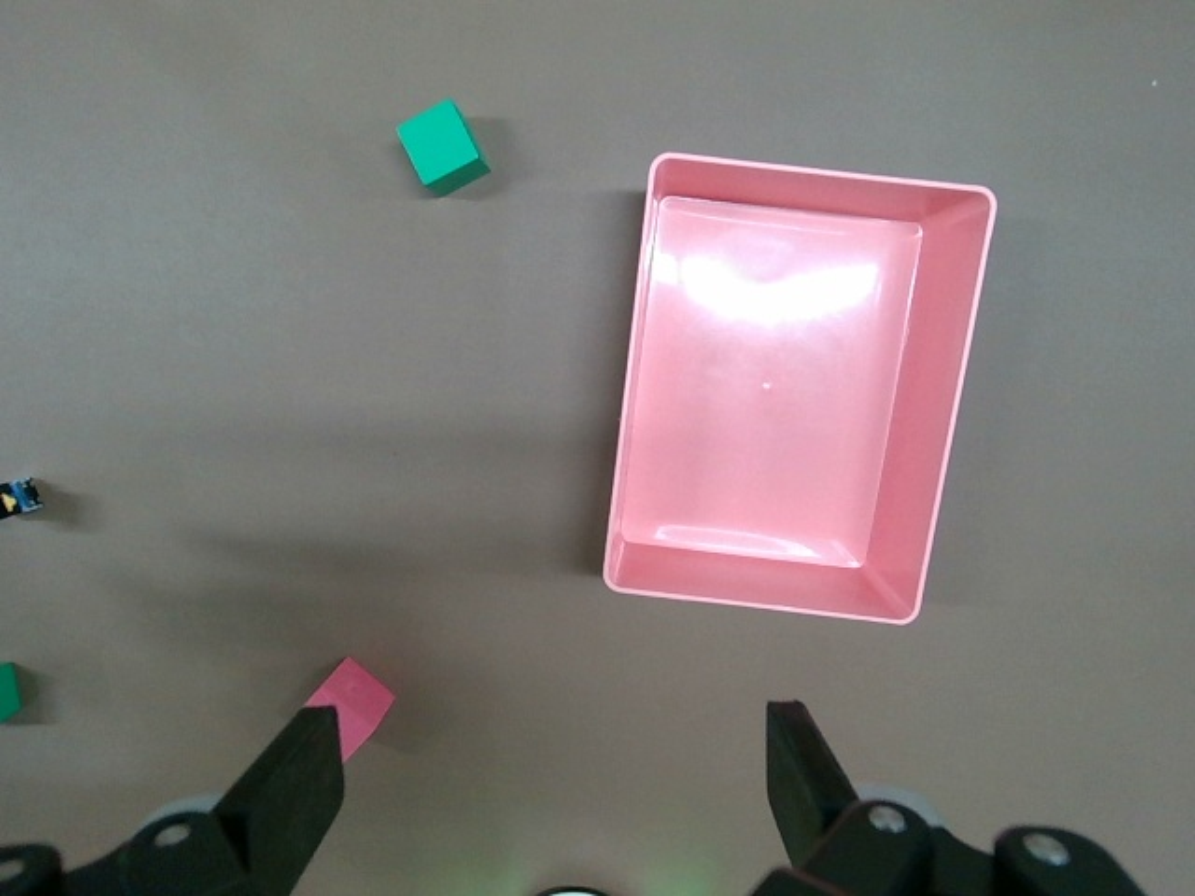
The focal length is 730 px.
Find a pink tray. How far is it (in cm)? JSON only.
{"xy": [807, 297], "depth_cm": 60.2}
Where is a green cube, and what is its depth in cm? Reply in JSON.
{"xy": [441, 148], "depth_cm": 54.8}
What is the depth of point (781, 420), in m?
0.622
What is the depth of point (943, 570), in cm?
63.7
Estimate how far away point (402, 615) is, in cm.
66.9
